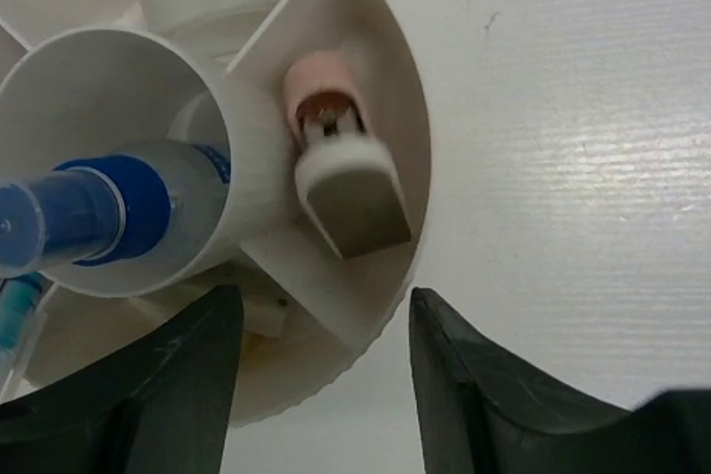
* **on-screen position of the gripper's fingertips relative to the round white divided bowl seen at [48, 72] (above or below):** Below.
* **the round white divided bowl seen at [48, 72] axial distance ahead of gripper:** 3 centimetres.
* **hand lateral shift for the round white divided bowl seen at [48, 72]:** Left by 6 centimetres.
